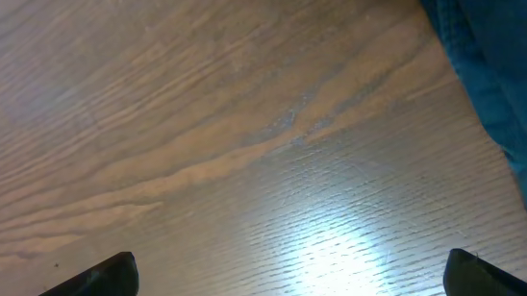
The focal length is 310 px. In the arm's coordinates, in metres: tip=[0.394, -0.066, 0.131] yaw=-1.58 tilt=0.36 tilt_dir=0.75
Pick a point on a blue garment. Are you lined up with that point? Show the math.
Blue garment: pixel (522, 96)
Spot straight below the gripper: (337, 178)
Offset right in the picture ≈ 0.106 m
Offset up in the picture ≈ 0.058 m
Picture right, in the arm's axes = (cos(yaw), sin(yaw)) = (cos(-1.58), sin(-1.58)) = (-0.009, -1.000)
Picture up, in the arm's axes = (-sin(yaw), cos(yaw)) = (1.000, -0.009)
Move = offset right × picture right + offset up × picture up = 0.106 × (-0.009, -1.000) + 0.058 × (1.000, -0.009) = (0.057, -0.107) m
Goal = tip + move = (0.394, -0.066) + (0.057, -0.107) = (0.451, -0.173) m
Distance to move = √(0.057² + (-0.107)²) = 0.121 m
Lined up (within 0.02 m)? 0.121 ≥ 0.02, so no
